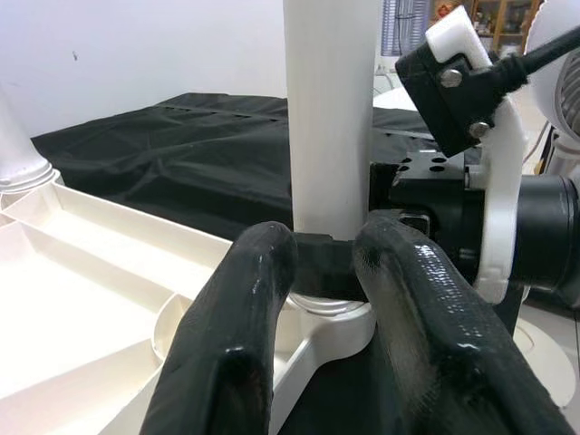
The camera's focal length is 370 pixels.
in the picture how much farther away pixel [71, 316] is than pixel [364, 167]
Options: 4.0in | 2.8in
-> 2.8in
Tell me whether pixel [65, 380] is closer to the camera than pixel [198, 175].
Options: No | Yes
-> Yes
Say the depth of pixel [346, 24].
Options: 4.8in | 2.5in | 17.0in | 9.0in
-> 4.8in
